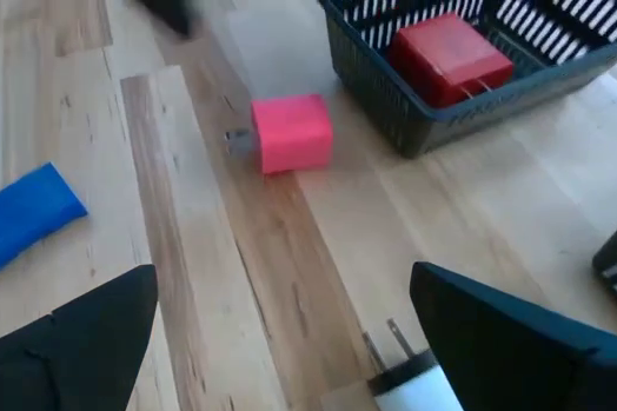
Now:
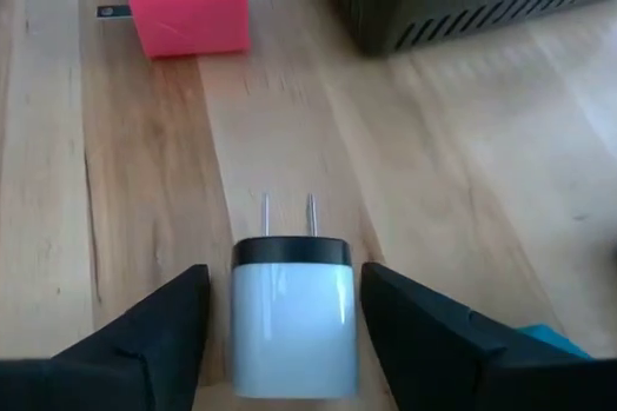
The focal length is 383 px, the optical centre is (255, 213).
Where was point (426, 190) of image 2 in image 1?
[461, 244]
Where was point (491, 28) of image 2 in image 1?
[482, 130]
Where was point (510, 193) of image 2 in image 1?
[516, 240]
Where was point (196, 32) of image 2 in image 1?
[298, 158]
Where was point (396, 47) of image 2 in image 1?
[424, 153]
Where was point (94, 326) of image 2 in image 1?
[272, 354]
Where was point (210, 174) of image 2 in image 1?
[321, 249]
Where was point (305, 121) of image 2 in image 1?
[374, 207]
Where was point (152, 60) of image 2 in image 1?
[264, 175]
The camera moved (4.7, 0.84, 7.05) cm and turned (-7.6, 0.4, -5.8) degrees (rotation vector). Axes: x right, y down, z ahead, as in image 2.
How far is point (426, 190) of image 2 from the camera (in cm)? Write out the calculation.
Match in image 1: (461, 244)
Lens distortion: small
Without the rotation = (461, 244) rotated by (7.6, -0.4, 5.8) degrees = (455, 214)
Parallax in x = 455 - 426 = 29 px
Pixels from centre = 455 - 255 = 200 px
Depth = (focal length * move right - pixels from centre * move ahead) / parallax = (383 * 4.7 - 200 * 7.05) / 29 = (1800.1 - 1410) / 29 = 390.1 / 29 = 13.5 cm
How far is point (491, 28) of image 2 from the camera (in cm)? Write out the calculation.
Match in image 1: (482, 130)
Lens distortion: small
Without the rotation = (482, 130) rotated by (7.6, -0.4, 5.8) degrees = (496, 100)
Parallax in y = 100 - 28 = 72 px
Pixels from centre = 100 - 213 = -113 px
Depth = (focal length * move down - pixels from centre * move ahead) / parallax = (383 * 0.84 - (-113) * 7.05) / 72 = (321.72 - (-796.65)) / 72 = 1118.37 / 72 = 15.5 cm
